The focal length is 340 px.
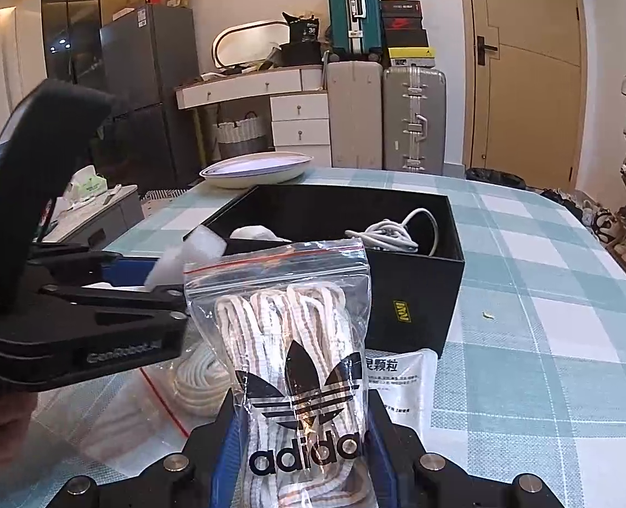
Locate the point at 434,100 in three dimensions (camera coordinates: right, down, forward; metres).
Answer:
(0.653, -0.864, 1.624)

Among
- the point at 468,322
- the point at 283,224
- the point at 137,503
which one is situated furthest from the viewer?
the point at 283,224

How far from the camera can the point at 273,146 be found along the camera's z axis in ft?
7.126

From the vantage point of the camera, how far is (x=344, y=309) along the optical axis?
13.1cm

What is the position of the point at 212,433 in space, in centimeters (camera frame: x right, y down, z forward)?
(-2.9, 5.1, 8.3)

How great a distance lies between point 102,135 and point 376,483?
296.6 centimetres

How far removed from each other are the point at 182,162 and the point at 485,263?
7.530 feet

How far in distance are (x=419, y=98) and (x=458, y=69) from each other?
0.634 metres

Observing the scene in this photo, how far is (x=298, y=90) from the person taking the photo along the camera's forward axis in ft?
5.969

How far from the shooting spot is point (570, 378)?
0.176 meters

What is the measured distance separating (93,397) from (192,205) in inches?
14.84

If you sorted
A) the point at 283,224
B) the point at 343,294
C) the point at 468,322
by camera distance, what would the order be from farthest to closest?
the point at 283,224 > the point at 468,322 > the point at 343,294

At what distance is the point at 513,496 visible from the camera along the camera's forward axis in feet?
0.181

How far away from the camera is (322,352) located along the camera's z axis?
0.116 meters

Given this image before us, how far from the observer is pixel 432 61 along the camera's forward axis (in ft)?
5.301

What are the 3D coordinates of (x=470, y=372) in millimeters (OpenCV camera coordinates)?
(104, 73, 193)

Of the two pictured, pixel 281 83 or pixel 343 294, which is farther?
pixel 281 83

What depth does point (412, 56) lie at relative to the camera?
1.628 metres

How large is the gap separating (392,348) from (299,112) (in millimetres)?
1903

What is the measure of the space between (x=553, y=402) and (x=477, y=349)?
2.72 inches

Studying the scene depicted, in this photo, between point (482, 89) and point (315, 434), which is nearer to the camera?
point (315, 434)

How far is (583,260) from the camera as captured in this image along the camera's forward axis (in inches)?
12.70

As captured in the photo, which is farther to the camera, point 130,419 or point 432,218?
point 432,218
